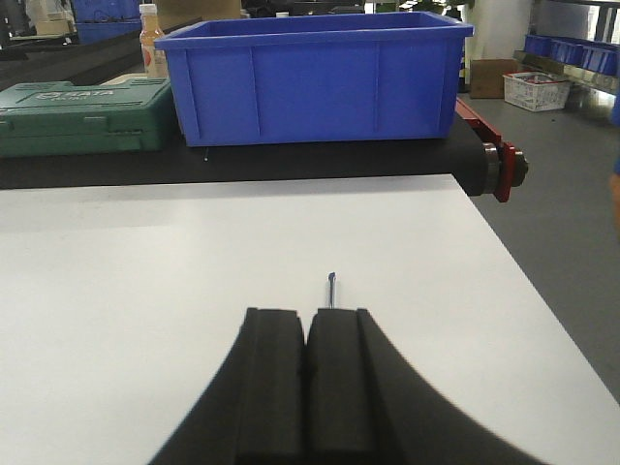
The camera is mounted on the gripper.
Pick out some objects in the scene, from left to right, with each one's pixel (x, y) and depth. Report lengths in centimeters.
green plastic case: [57, 117]; 77.0 cm
orange bottle: [155, 63]; 119.1 cm
blue plastic bin: [396, 75]; 73.4 cm

